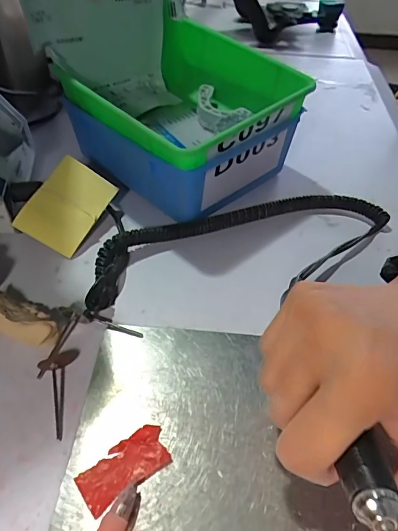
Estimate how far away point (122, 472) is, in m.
0.217
